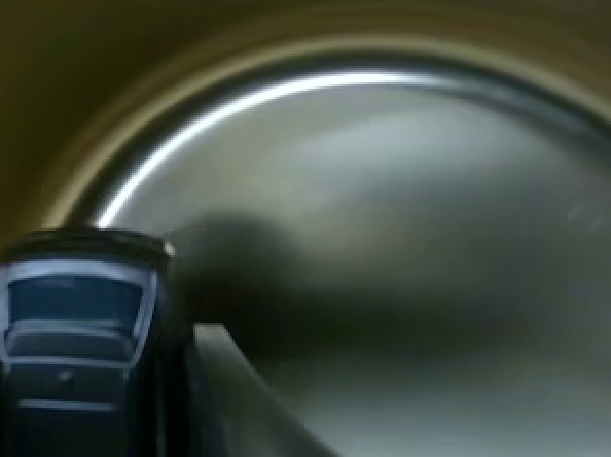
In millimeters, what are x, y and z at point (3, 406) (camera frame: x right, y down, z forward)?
(-38, 23, 100)

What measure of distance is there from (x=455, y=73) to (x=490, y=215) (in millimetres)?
23

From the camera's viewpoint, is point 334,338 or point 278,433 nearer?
point 278,433

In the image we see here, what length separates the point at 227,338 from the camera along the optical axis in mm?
113

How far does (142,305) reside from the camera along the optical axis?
0.332 ft

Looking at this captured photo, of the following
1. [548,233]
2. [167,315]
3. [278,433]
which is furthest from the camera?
[548,233]

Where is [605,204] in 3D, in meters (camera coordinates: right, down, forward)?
(0.044, -0.004, 0.126)

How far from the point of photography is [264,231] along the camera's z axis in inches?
5.36

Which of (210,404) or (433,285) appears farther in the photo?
(433,285)

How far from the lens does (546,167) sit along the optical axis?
0.127 m

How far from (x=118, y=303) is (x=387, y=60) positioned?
0.058 m

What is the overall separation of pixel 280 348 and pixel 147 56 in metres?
0.054

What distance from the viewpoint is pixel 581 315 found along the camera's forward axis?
0.422 feet

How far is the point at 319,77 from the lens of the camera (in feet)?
0.429

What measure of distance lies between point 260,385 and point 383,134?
50 millimetres

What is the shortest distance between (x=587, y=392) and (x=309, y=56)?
2.60 inches

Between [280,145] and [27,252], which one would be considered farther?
[280,145]

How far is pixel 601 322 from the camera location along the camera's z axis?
12.8 cm

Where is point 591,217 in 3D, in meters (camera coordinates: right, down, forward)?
(0.042, -0.002, 0.126)

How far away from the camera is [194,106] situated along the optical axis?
0.445ft

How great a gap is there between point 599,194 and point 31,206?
0.310ft

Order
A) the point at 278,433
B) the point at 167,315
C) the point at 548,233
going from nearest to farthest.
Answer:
1. the point at 278,433
2. the point at 167,315
3. the point at 548,233

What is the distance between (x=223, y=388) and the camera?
9.5cm
